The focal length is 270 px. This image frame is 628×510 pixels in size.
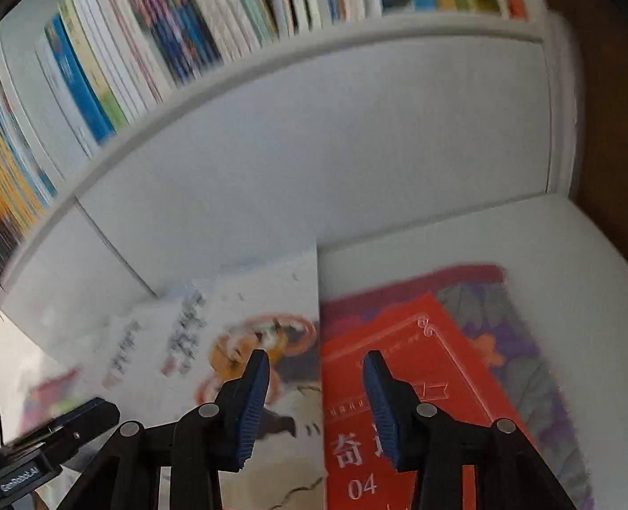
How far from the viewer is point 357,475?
0.297 feet

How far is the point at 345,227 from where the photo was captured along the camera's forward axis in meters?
0.26

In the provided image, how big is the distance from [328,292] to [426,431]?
14.7 centimetres

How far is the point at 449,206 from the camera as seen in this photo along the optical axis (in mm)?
240

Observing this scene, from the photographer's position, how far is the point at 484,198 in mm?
233

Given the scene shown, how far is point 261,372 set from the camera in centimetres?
10.3

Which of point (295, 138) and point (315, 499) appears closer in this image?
point (315, 499)

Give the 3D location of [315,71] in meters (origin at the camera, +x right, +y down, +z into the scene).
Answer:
(0.001, -0.134, 0.167)

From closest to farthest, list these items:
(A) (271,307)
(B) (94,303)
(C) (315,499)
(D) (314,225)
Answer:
1. (C) (315,499)
2. (A) (271,307)
3. (D) (314,225)
4. (B) (94,303)

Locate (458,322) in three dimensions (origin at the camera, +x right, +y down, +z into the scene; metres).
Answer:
(0.083, 0.036, 0.138)

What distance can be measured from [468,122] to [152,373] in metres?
0.33

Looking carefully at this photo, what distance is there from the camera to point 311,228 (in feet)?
0.83

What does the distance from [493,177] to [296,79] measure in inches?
7.74

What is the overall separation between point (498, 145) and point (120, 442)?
1.023ft

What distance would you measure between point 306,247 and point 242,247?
0.06m

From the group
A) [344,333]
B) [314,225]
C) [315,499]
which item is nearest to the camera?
[315,499]

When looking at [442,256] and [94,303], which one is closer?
[442,256]

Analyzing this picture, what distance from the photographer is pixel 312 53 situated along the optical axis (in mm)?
157

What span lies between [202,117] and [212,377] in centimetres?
19.0

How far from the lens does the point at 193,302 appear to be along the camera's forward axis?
0.24m

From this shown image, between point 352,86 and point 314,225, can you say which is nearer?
point 352,86

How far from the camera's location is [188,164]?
0.673 feet

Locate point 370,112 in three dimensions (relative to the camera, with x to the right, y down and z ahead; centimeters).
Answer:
(4.3, -11.0, 18.7)
